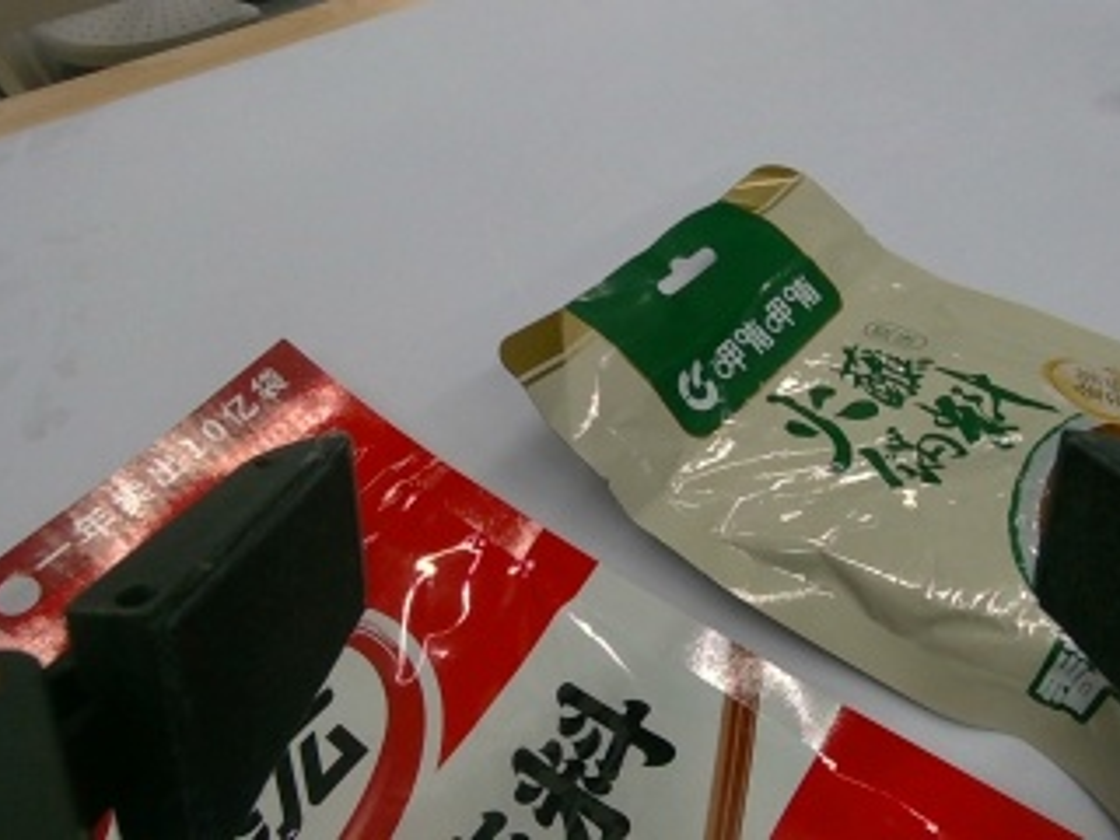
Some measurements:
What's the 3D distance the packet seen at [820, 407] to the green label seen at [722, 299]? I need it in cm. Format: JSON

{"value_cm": 4}

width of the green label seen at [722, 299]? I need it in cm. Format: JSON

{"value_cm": 5}

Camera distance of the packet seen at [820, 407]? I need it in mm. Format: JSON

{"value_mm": 191}

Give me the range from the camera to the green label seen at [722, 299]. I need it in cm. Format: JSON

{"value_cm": 21}

